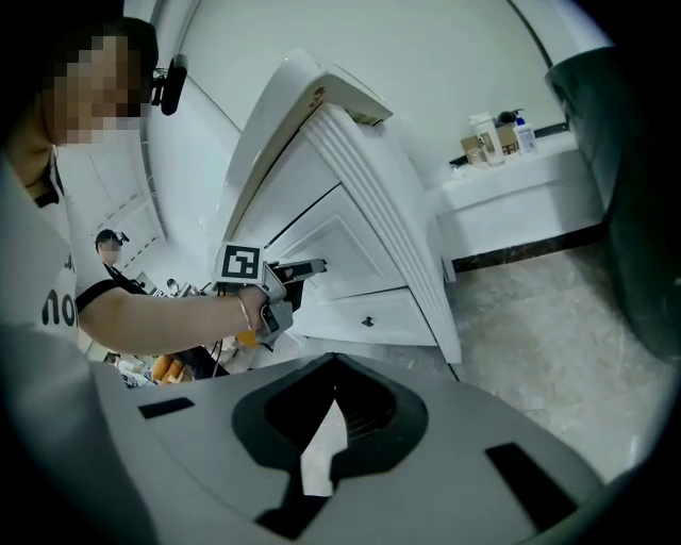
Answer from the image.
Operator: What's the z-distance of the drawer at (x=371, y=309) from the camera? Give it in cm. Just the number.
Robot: 39.9
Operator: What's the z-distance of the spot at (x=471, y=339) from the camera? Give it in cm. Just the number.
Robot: 46.5
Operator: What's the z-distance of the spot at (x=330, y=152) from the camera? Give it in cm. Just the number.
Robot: 17.4
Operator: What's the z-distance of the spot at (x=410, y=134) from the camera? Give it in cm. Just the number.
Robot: 48.4
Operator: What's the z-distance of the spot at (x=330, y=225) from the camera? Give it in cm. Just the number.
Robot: 26.2
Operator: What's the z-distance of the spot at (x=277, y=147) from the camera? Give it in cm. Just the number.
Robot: 17.4
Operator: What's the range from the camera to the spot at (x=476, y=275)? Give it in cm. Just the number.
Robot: 60.8
